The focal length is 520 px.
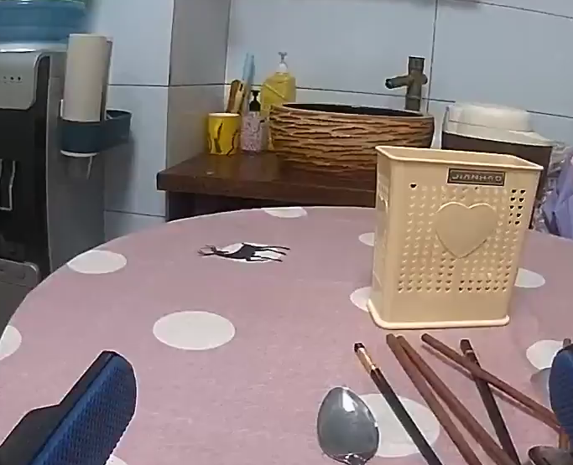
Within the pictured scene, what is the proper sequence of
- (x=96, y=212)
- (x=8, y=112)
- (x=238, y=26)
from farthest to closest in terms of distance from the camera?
(x=238, y=26), (x=96, y=212), (x=8, y=112)

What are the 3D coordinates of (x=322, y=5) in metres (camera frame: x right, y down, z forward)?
(0.092, -0.642, 1.355)

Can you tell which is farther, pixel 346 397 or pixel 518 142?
pixel 518 142

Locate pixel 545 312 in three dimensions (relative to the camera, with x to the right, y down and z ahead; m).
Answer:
(0.266, 0.087, 0.481)

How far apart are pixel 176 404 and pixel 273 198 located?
2.446 ft

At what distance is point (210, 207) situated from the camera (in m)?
1.111

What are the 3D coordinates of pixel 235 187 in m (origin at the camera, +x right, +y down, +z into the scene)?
(-0.106, -0.093, 1.057)

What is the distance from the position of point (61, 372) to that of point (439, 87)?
4.212 ft

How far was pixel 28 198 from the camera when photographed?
925 millimetres

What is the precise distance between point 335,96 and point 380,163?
103.6cm

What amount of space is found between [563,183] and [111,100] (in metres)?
1.018

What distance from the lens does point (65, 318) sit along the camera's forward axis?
1.417 ft

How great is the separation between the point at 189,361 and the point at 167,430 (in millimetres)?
85

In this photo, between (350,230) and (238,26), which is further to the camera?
(238,26)

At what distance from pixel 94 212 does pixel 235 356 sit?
0.867m

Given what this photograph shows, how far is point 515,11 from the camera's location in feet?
4.129

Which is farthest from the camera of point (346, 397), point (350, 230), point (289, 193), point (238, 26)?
point (238, 26)

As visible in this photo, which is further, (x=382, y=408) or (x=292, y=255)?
(x=292, y=255)

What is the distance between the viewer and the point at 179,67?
3.728 ft

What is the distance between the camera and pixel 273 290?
524 mm

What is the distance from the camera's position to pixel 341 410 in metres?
0.299

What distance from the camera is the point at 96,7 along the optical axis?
41.82 inches

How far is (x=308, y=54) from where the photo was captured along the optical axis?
140.1cm
